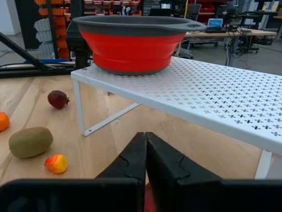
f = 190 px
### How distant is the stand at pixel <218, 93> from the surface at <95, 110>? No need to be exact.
0.31 meters.

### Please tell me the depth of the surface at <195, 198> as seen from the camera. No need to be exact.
0.04 meters.

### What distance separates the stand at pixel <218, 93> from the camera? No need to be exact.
0.26 meters.

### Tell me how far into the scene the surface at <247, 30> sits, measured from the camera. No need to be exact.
2.66 meters.

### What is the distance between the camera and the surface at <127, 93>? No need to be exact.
0.26 meters.

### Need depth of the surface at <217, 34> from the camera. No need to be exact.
2.38 meters.

